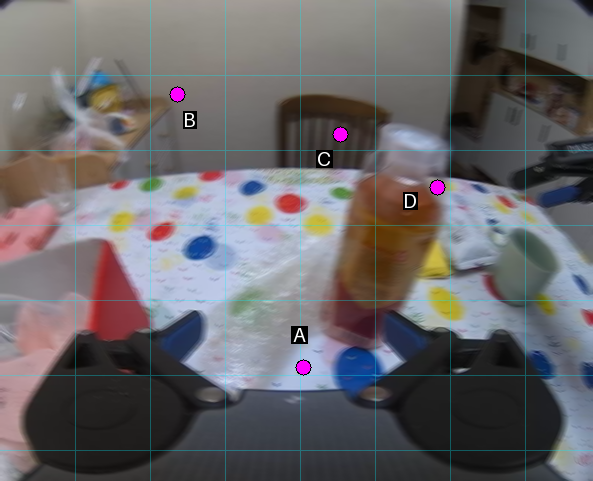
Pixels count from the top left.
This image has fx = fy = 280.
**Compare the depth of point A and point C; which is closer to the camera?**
point A

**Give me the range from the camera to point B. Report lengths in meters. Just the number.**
0.898

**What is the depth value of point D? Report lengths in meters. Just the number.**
0.155

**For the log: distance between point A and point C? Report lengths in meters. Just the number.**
1.096

